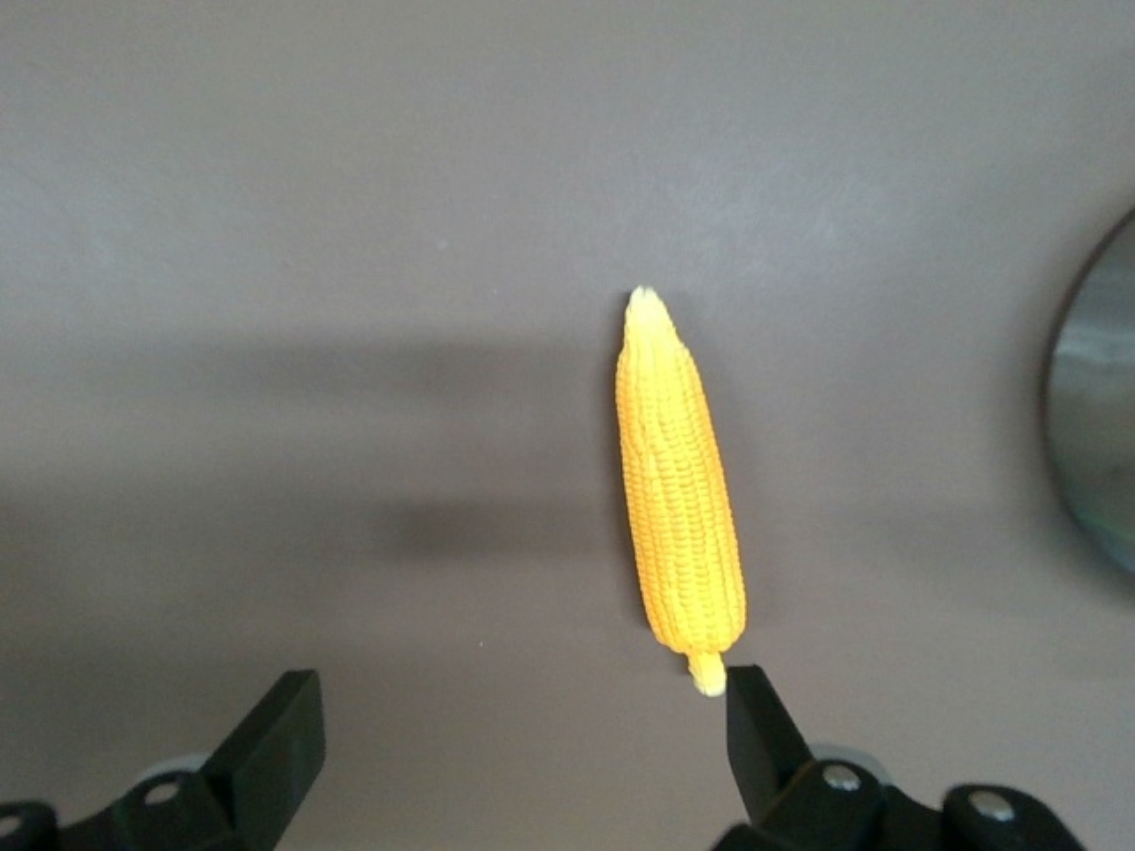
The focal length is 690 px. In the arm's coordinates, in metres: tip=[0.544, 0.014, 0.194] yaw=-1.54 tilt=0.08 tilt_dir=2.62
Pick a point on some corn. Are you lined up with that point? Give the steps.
Corn: at (681, 497)
Spot straight below the gripper: (564, 471)
Gap right in the picture ≈ 0.056 m
Gap up in the picture ≈ -0.001 m
Picture right, in the arm's axes = (cos(yaw), sin(yaw)) = (cos(-1.54), sin(-1.54)) = (0.031, -1.000)
Picture up, in the arm's axes = (-sin(yaw), cos(yaw)) = (1.000, 0.031)
Move = gap right × picture right + gap up × picture up = 0.056 × (0.031, -1.000) + (-0.001) × (1.000, 0.031) = (0.001, -0.056) m
Goal = tip + move = (0.544, 0.014) + (0.001, -0.056) = (0.545, -0.042) m
Length of the move = √(0.001² + (-0.056)²) = 0.056 m
Lined up (within 0.02 m)? 0.056 ≥ 0.02, so no
